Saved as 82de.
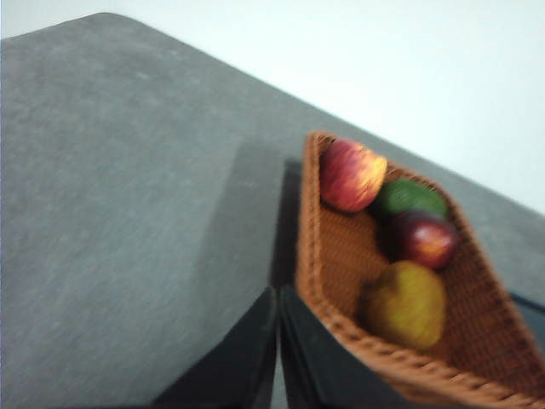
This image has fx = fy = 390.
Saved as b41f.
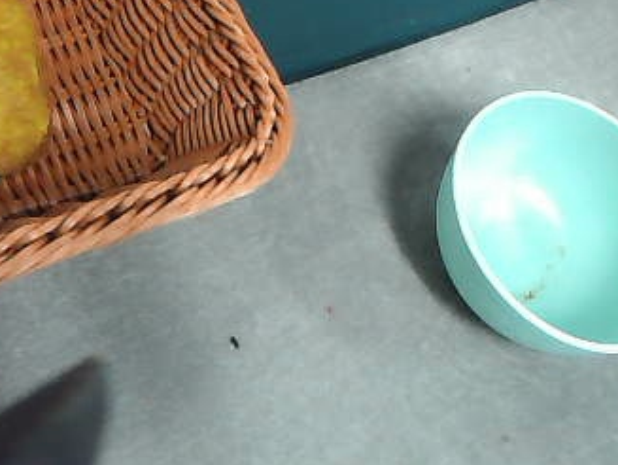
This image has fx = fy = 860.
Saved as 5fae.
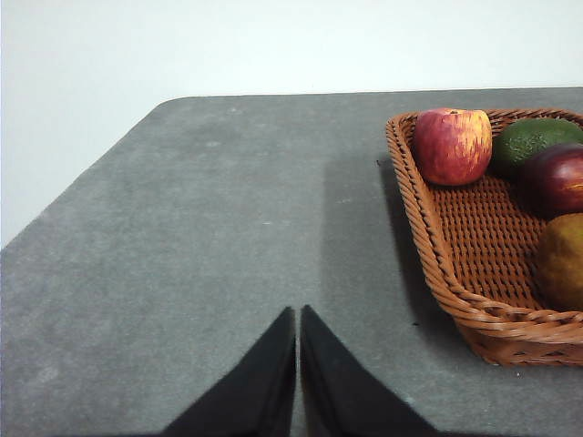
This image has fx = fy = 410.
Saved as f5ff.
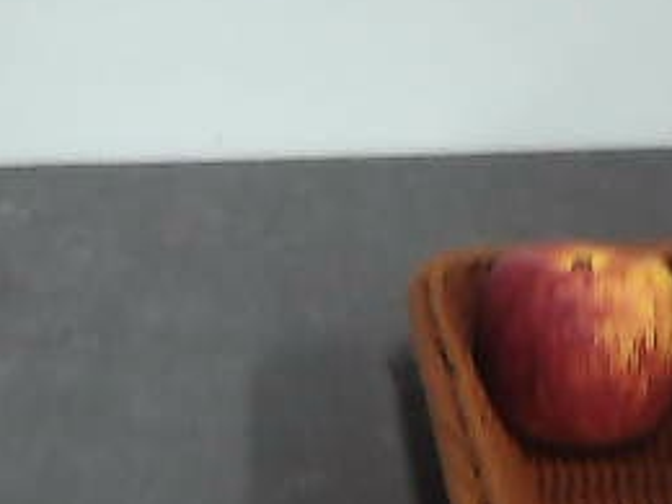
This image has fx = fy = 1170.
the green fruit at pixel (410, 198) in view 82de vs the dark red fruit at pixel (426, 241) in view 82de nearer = dark red fruit
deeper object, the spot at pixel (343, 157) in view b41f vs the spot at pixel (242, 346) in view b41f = spot at pixel (343, 157) in view b41f
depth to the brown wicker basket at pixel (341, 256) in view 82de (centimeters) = 36.0
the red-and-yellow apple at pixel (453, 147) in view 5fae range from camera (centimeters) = 35.8
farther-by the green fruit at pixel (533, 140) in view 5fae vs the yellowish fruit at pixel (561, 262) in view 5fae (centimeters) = 11.9
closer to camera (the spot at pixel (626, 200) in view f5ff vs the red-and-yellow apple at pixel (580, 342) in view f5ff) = red-and-yellow apple at pixel (580, 342) in view f5ff
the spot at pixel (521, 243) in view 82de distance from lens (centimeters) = 64.0
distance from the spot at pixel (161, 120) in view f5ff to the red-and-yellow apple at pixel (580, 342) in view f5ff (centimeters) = 40.3
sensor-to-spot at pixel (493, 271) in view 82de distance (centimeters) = 35.1
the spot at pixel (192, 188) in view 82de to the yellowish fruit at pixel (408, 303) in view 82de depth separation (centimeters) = 8.6
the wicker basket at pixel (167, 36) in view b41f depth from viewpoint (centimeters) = 34.2
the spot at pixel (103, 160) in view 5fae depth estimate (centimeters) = 50.5
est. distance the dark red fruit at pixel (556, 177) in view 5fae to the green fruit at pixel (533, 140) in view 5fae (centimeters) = 6.3
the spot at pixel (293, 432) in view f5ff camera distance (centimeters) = 46.3
